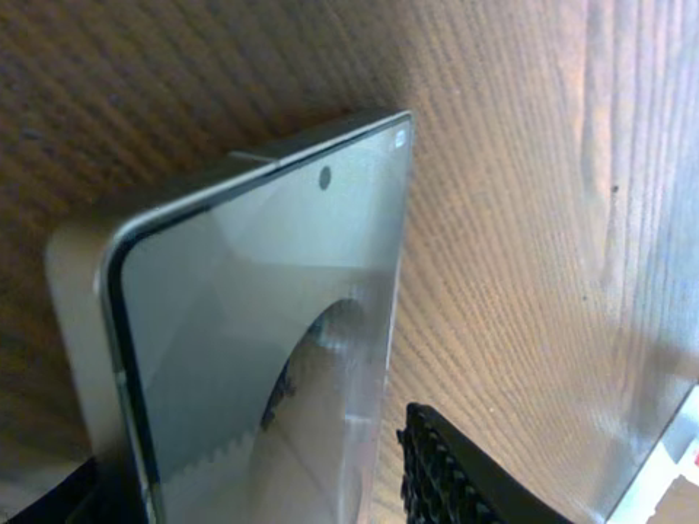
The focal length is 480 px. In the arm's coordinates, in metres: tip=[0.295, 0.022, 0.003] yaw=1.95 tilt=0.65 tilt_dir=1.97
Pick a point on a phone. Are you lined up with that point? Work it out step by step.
Phone: at (222, 277)
Where the gripper would land if lowered straight down: (283, 415)
Offset right in the picture ≈ -0.015 m
Offset up in the picture ≈ 0.038 m
Picture right, in the arm's axes = (cos(yaw), sin(yaw)) = (cos(1.95), sin(1.95)) = (-0.370, 0.929)
Picture up, in the arm's axes = (-sin(yaw), cos(yaw)) = (-0.929, -0.370)
Move = offset right · picture right + offset up · picture up = -0.015 · (-0.370, 0.929) + 0.038 · (-0.929, -0.370) = (-0.030, -0.028) m
Goal = tip + move = (0.295, 0.022) + (-0.030, -0.028) = (0.265, -0.006) m
Length of the move = √((-0.030)² + (-0.028)²) = 0.041 m
Lined up (within 0.02 m)? 0.041 ≥ 0.02, so no
